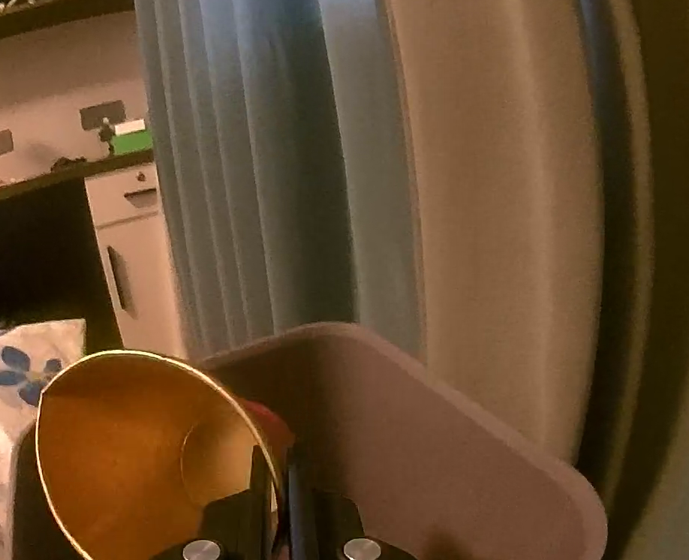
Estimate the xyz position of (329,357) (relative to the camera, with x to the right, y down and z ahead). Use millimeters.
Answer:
(-10, 53, 316)

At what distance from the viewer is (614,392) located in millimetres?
241

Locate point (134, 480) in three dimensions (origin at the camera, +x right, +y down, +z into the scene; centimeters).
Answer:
(-7.0, 6.6, 13.3)

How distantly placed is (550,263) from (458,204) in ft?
0.34

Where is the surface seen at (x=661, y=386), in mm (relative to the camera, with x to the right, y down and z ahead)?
(206, 57, 240)

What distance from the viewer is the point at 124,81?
157.5cm

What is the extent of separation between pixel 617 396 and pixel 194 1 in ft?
2.45

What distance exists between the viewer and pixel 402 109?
40.2 cm

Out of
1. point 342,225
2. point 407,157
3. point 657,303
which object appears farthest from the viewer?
point 342,225

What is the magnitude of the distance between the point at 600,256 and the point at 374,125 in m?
0.28

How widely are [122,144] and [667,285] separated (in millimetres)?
1603

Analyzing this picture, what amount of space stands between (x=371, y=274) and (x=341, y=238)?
10.3cm

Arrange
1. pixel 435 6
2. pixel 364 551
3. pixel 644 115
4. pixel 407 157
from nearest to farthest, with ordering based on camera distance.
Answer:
pixel 364 551 < pixel 644 115 < pixel 435 6 < pixel 407 157

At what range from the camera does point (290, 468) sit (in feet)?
0.34

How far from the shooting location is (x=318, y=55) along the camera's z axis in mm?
520

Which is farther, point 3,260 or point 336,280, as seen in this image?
point 3,260

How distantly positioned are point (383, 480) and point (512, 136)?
0.787ft

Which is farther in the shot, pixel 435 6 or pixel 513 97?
pixel 435 6

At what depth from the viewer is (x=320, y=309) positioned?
24.84 inches

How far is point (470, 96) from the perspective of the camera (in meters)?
0.28

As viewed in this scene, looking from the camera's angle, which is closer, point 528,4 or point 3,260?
point 528,4

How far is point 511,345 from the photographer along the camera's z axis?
0.984ft

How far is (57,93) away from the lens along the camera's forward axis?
1.45 metres
